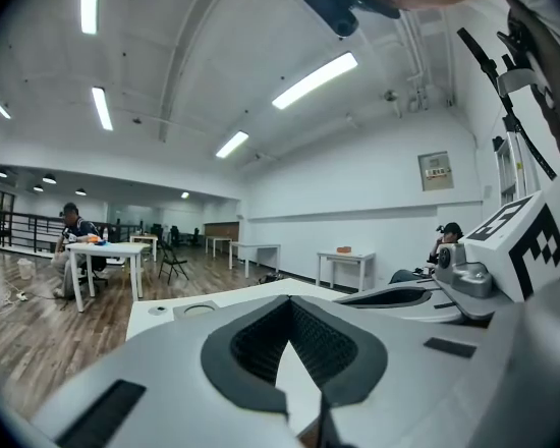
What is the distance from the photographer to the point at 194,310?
1.144 ft

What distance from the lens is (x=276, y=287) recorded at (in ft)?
2.448

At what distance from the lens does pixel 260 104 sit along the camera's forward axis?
2455mm

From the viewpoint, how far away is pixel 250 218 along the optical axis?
4852 mm

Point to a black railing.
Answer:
(19,229)

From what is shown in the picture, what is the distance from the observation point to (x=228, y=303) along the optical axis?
20.99 inches

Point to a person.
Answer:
(73, 229)

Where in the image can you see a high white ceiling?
(215, 55)

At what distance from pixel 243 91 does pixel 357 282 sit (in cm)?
391.5

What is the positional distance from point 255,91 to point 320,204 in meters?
2.431

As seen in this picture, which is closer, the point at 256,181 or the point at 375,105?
the point at 375,105

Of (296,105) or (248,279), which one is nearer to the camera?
(296,105)

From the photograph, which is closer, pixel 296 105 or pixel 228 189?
pixel 296 105

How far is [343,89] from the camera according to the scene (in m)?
1.833

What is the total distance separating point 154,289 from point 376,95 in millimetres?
4767

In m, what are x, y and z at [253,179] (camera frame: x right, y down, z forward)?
(-0.883, -1.438, 4.864)

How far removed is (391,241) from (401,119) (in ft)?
6.667

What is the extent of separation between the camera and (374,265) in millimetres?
2253

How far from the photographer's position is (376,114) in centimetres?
201.7

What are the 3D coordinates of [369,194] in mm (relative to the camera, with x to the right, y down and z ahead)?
(1471, -479, 2295)
